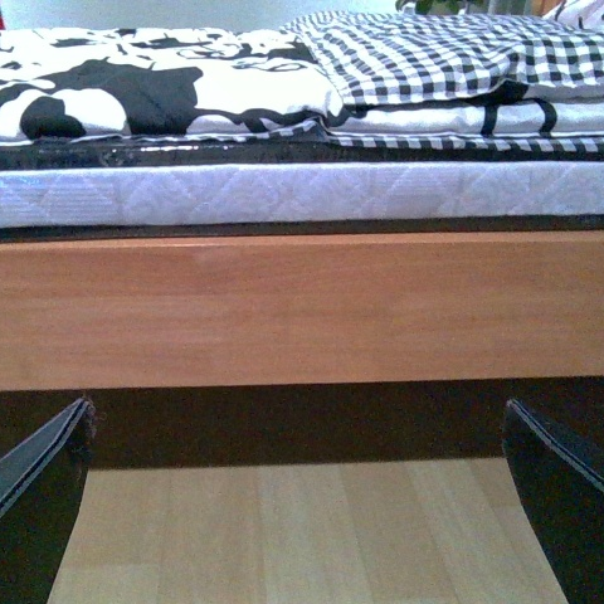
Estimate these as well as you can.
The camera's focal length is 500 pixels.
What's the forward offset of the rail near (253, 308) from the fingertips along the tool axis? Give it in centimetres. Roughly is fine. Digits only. 35
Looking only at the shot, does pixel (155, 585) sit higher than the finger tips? no
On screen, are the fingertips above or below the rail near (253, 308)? below
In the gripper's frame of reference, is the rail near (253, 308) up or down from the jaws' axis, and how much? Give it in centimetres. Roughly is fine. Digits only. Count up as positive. -18
